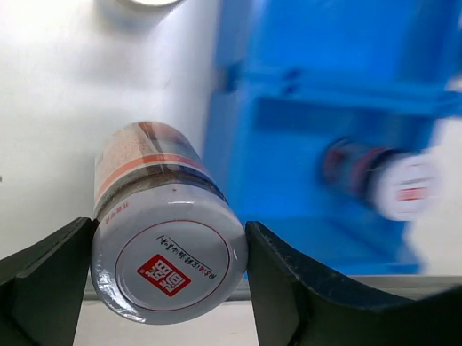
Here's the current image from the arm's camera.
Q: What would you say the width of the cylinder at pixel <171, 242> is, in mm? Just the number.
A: 51
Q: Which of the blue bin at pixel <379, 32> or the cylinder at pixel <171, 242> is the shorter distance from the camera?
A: cylinder
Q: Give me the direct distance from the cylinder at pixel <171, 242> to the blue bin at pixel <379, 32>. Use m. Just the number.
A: 0.367
